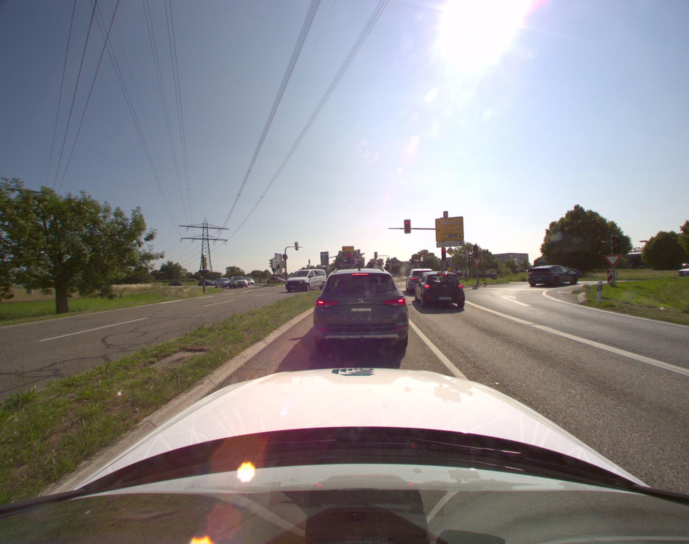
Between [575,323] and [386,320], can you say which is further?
[575,323]

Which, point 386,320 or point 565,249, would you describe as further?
point 565,249

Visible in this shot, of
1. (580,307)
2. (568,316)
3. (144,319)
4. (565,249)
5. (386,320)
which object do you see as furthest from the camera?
(565,249)

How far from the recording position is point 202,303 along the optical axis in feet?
45.3

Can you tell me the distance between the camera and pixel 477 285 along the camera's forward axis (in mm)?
21607

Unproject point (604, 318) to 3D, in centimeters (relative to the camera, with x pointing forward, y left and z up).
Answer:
(784, -774, -143)

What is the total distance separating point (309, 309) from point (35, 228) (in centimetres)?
1122

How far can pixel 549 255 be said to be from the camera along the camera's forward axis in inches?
1584

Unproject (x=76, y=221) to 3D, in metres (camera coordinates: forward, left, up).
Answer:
(11.02, 11.67, 2.09)

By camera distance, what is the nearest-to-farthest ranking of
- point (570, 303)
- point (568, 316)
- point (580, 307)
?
point (568, 316)
point (580, 307)
point (570, 303)

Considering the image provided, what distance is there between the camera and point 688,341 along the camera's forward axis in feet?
17.1

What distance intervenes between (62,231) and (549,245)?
51190 mm

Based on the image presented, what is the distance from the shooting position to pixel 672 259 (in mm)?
67000

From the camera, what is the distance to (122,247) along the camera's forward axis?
13.3 m

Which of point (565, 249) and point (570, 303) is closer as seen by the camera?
point (570, 303)

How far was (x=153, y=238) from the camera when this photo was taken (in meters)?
14.2

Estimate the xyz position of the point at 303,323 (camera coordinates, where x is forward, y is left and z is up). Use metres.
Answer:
(7.62, 1.34, -1.55)

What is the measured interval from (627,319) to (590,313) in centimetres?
126

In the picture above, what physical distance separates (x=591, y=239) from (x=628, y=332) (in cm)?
3906

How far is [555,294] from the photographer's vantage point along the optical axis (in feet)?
46.5

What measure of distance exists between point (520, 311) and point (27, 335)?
14672 millimetres

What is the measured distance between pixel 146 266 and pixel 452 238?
23.6 meters

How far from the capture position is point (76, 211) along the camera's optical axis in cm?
1236
